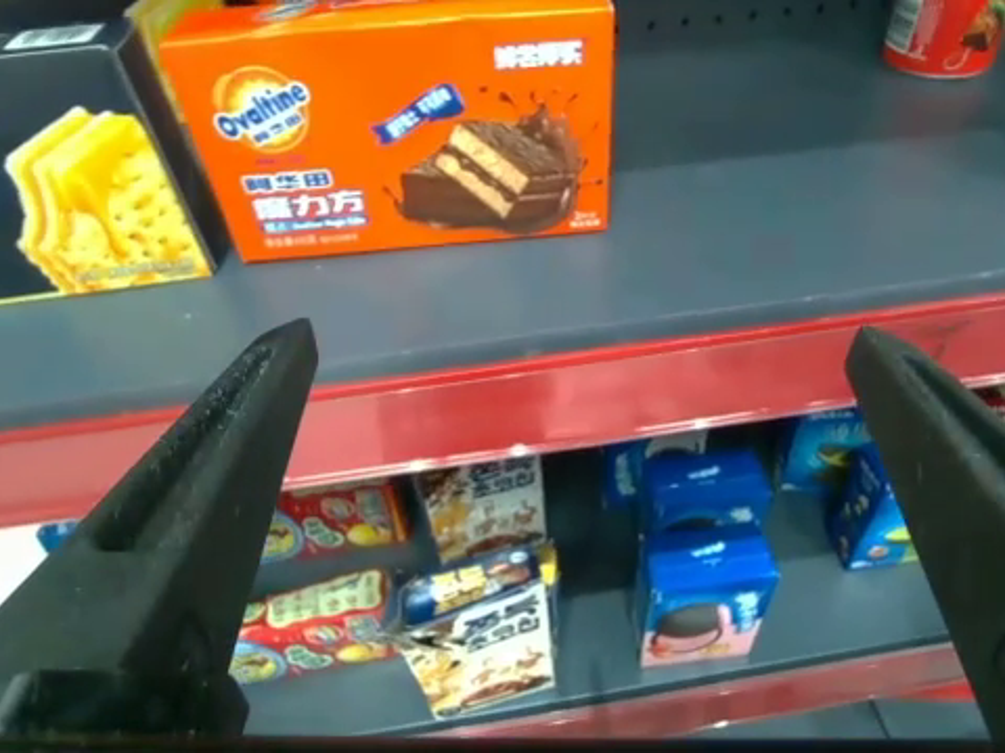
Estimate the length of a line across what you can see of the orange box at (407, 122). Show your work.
True span ≈ 16.8 cm
Edges: (193, 138), (610, 108)
Span in the image = √((610 − 193)² + (138 − 108)²) = 418 px
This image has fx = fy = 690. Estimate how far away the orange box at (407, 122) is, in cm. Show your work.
Depth = focal length × true span ÷ span in the image = 690 × 16.8 ÷ 418 = 27.7 cm
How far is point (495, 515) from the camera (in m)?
0.61
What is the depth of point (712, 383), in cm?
27.0
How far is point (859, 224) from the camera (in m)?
0.33
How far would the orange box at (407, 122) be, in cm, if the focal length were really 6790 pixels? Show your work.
Depth = focal length × true span ÷ span in the image = 6790 × 16.8 ÷ 418 = 272.9 cm
